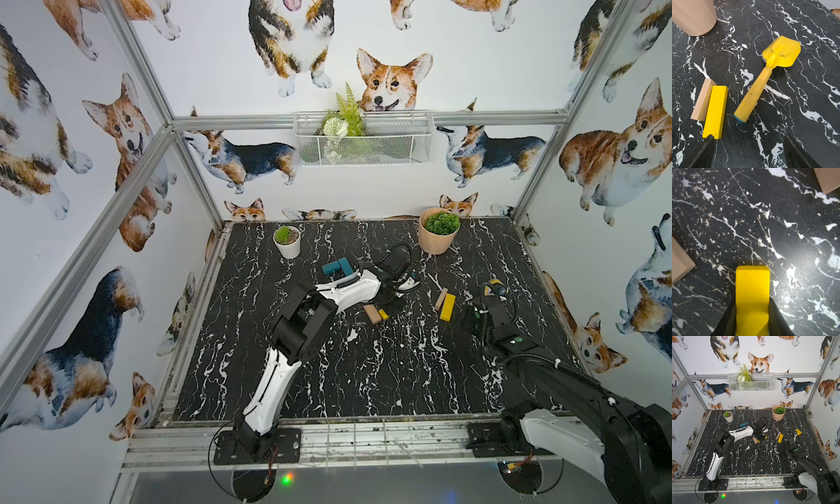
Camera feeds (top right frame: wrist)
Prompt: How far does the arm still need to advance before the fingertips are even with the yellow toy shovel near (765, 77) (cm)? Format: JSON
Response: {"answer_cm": 9.6}

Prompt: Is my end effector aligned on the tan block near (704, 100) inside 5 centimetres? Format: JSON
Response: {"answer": false}

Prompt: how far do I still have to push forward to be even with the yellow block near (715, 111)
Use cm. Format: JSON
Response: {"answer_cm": 7.2}

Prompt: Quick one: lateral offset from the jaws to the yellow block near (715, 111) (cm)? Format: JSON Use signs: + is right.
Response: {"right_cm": -6.4}

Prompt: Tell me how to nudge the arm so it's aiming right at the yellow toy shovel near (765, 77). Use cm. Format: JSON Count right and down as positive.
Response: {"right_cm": 2.8, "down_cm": -2.3}

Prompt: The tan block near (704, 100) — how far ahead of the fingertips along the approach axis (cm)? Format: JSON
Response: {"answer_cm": 8.4}

